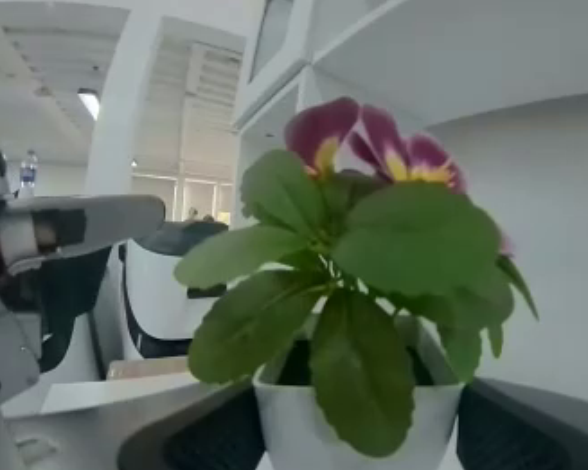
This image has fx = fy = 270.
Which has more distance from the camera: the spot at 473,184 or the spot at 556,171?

The spot at 473,184.

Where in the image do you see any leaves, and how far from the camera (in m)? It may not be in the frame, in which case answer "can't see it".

364,262, 0.062 m

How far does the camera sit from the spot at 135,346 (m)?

0.919 m.

